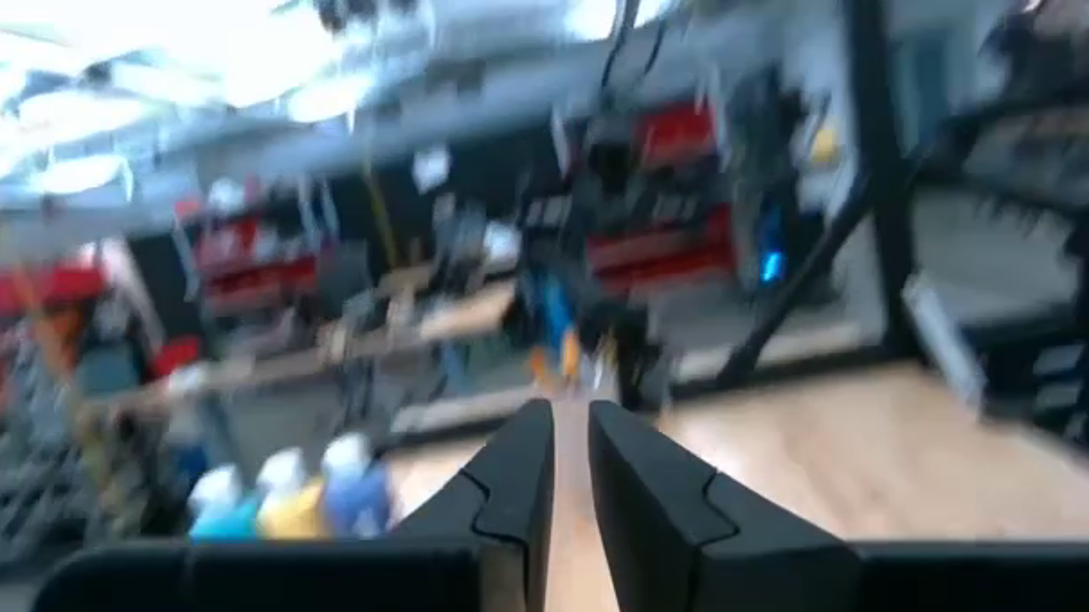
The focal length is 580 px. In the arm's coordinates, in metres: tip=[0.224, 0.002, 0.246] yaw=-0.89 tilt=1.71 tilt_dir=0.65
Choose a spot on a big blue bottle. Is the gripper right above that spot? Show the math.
Big blue bottle: at (357, 495)
Spot straight below the gripper: below the picture
Error right in the picture ≈ -0.159 m
Error up in the picture ≈ 0.277 m
Picture right, in the arm's axes = (cos(yaw), sin(yaw)) = (cos(-0.89), sin(-0.89)) = (0.629, -0.777)
Picture up, in the arm's axes = (-sin(yaw), cos(yaw)) = (0.777, 0.629)
Move = error right × picture right + error up × picture up = -0.159 × (0.629, -0.777) + 0.277 × (0.777, 0.629) = (0.115, 0.298) m
Target = tip + move = (0.224, 0.002) + (0.115, 0.298) = (0.339, 0.300) m
Distance to move = √(0.115² + 0.298²) = 0.319 m
Lined up (within 0.02 m)? 0.319 ≥ 0.02, so no
